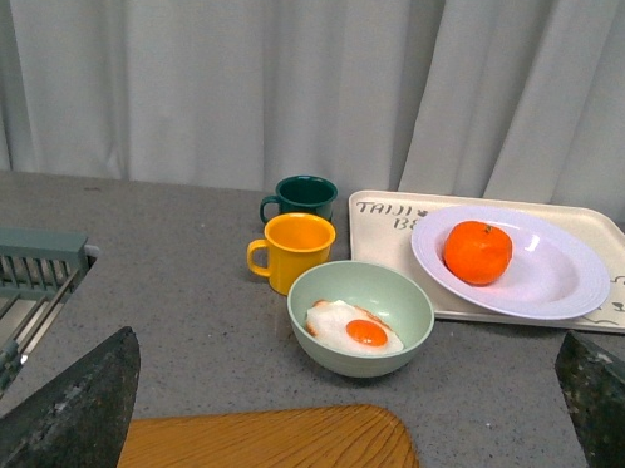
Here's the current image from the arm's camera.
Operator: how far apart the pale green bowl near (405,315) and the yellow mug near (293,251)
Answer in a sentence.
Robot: The pale green bowl near (405,315) and the yellow mug near (293,251) sit about 5.2 in from each other.
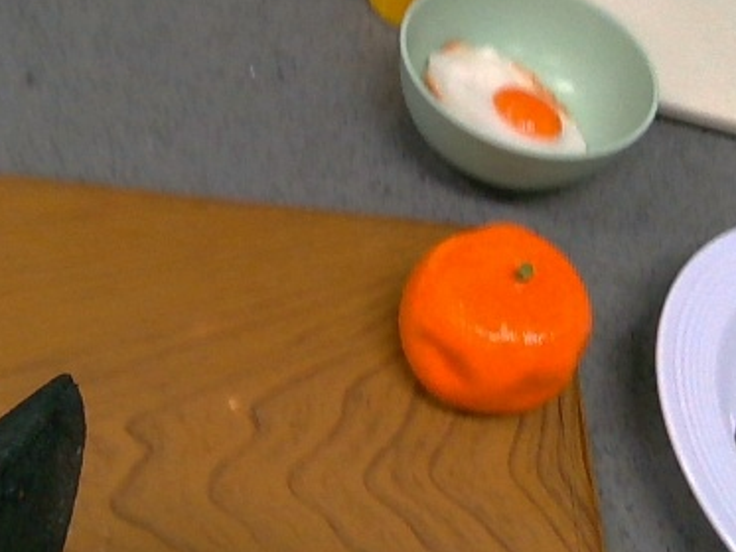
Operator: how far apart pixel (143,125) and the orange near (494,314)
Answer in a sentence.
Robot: Pixel (143,125) and the orange near (494,314) sit about 8.7 in from each other.
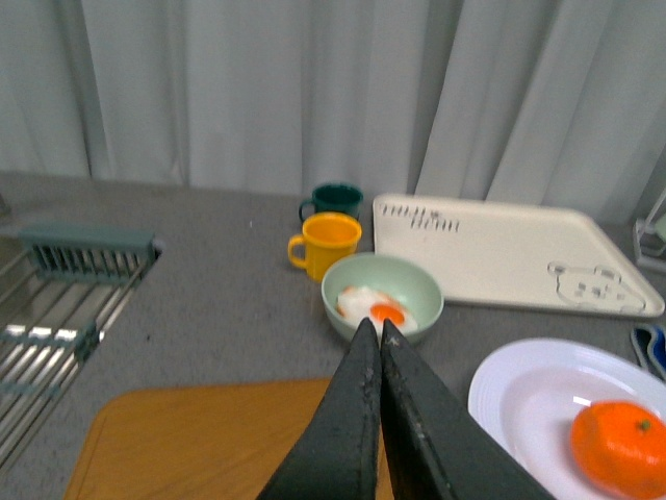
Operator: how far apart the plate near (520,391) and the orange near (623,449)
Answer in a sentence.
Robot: The plate near (520,391) and the orange near (623,449) sit about 3.9 in from each other.
